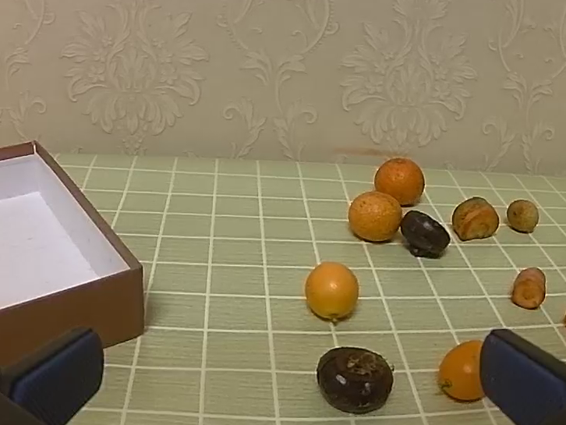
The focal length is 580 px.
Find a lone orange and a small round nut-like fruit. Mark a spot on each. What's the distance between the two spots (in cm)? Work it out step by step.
Lone orange: pixel (331, 290), depth ≈ 33.8 cm
Small round nut-like fruit: pixel (522, 215), depth ≈ 46.4 cm
Offset across the image ≈ 17.4 cm
Depth offset = 46.4 - 33.8 = 12.6 cm
Straight-line distance = √(offset across the image² + depth offset²) = √(17.4² + 12.6²) = 21.5 cm
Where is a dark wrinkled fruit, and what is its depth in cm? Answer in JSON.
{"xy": [355, 380], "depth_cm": 27.5}
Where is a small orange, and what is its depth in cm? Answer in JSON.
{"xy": [461, 371], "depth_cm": 28.6}
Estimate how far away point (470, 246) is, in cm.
44.6
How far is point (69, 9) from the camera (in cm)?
49.4
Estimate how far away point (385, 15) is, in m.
0.53
